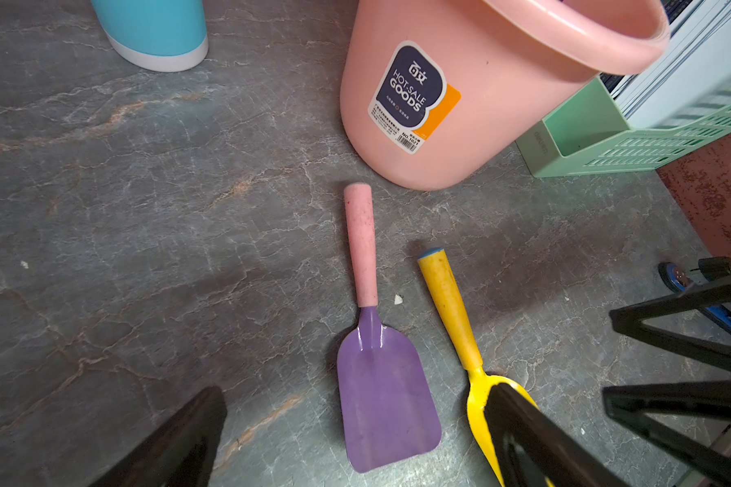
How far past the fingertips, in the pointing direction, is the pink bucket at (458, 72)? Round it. 13 centimetres
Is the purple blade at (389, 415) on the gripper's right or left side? right
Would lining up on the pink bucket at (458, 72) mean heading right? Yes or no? yes
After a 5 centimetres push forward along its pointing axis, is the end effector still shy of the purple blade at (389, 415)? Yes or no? yes
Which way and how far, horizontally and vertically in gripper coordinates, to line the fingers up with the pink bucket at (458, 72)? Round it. right: 6 centimetres / up: 10 centimetres
